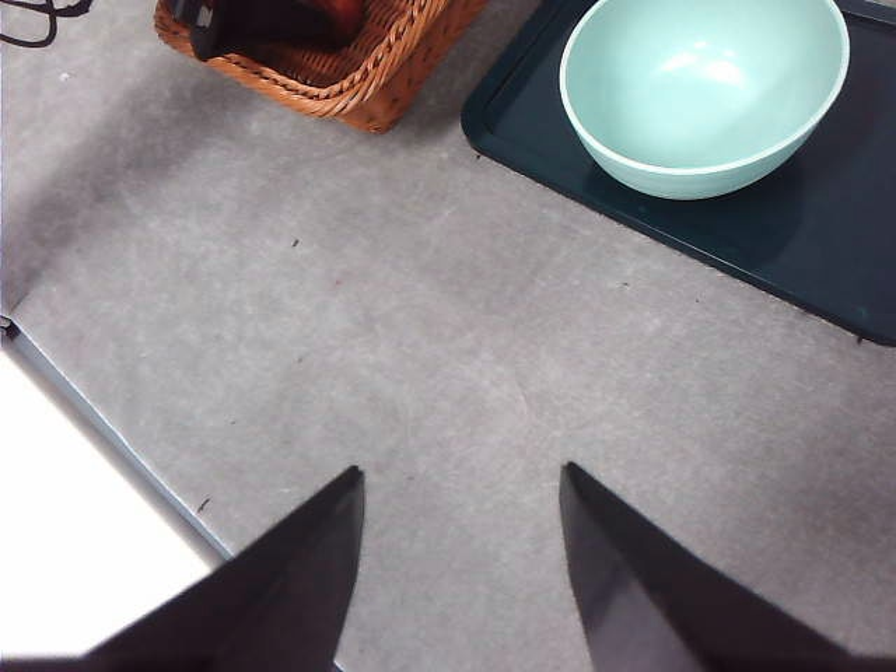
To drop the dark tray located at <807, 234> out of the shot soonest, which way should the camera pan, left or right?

left

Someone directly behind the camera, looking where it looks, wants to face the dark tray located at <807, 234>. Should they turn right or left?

right

